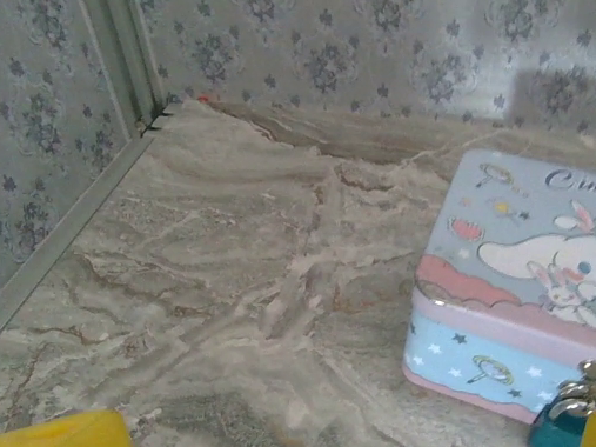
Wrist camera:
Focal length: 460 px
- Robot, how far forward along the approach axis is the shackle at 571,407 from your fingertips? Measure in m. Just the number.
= 0.089
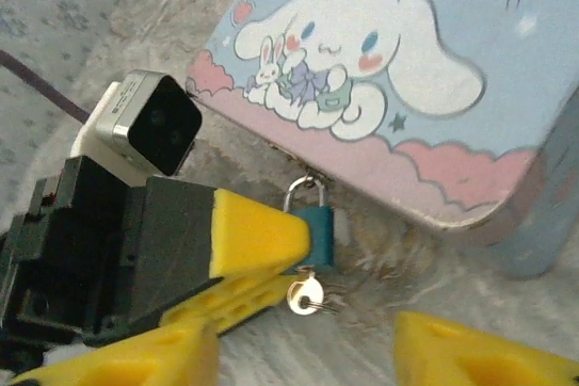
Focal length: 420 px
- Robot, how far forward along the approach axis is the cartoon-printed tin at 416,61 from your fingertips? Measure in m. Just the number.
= 0.062
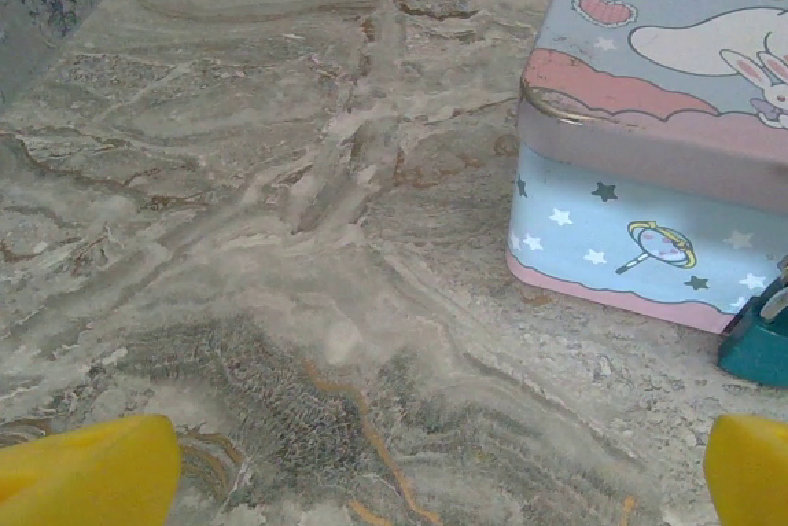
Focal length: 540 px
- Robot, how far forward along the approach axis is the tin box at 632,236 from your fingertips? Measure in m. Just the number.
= 0.068
